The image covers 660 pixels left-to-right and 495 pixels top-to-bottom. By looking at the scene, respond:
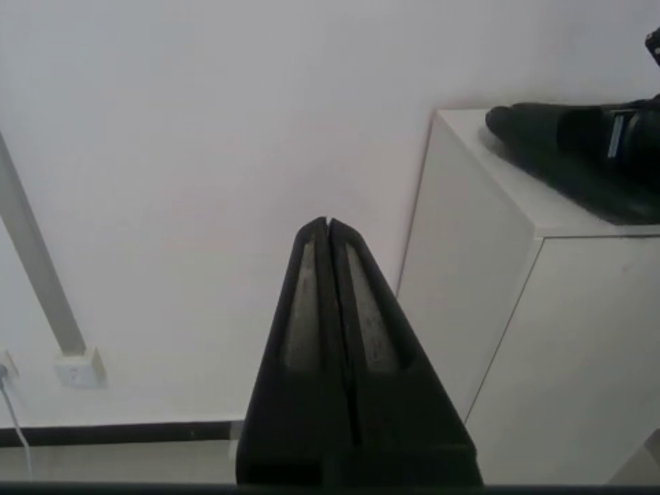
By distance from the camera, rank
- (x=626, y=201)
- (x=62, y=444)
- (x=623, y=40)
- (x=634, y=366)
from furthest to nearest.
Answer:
(x=62, y=444) → (x=623, y=40) → (x=634, y=366) → (x=626, y=201)

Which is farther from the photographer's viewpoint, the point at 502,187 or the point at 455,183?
the point at 455,183

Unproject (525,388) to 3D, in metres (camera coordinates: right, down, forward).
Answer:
(0.192, 0.139, 0.463)

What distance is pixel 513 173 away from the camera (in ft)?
1.385

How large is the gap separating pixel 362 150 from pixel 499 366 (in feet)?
1.006

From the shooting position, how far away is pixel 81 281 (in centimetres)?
65.5

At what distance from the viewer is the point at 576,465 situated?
24.23 inches

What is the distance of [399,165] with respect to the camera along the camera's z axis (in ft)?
2.002

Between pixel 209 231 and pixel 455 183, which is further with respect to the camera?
pixel 209 231

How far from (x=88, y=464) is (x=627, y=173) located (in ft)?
3.347

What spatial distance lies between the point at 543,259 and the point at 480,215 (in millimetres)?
100

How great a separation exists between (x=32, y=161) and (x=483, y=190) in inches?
20.72

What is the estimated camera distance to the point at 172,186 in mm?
582

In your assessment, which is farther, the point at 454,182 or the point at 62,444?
the point at 62,444

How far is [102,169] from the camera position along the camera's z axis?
555 mm

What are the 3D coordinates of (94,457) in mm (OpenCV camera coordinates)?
(-488, 434, 892)

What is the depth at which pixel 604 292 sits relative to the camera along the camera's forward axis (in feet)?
1.269

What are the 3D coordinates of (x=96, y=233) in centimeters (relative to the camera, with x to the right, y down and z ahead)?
(-32.5, -2.1, 60.7)

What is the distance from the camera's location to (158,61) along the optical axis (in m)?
0.491

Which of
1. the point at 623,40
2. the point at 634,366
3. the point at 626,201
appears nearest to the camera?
the point at 626,201

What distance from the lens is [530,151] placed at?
0.424 m

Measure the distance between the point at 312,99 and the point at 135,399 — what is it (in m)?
0.662

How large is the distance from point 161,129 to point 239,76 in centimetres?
11.6
